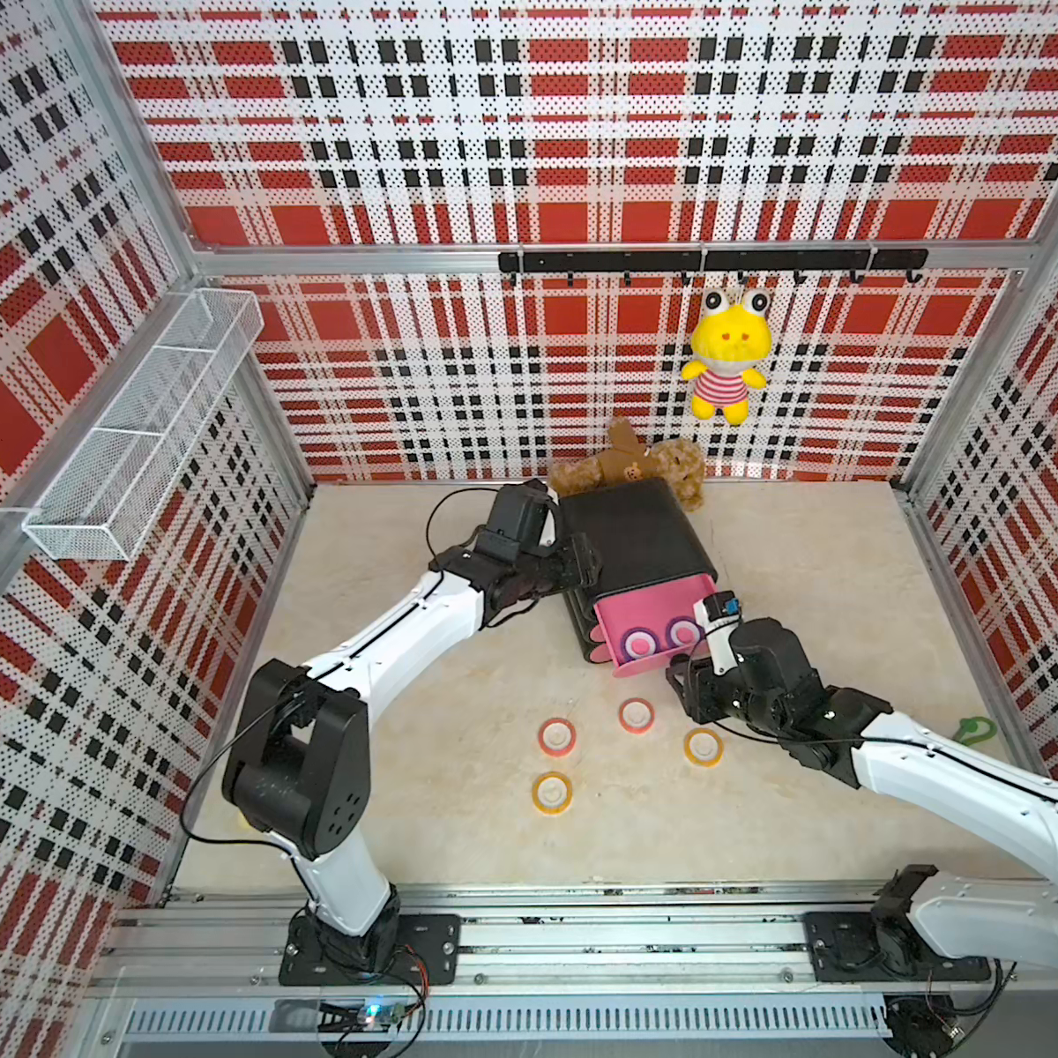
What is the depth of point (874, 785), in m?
0.57
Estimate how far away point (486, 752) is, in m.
0.91
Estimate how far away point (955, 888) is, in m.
0.61
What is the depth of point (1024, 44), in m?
0.74
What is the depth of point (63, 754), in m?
0.70
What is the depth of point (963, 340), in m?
1.05
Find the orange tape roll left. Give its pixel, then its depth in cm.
(553, 793), 86.8 cm
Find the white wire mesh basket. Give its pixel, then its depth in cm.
(100, 504), 69.7 cm
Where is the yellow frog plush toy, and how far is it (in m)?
(730, 340), 0.936 m
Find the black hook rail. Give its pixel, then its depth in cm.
(854, 262), 90.2 cm
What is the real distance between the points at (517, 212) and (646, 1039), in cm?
101.9
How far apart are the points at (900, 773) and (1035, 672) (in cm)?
57.6
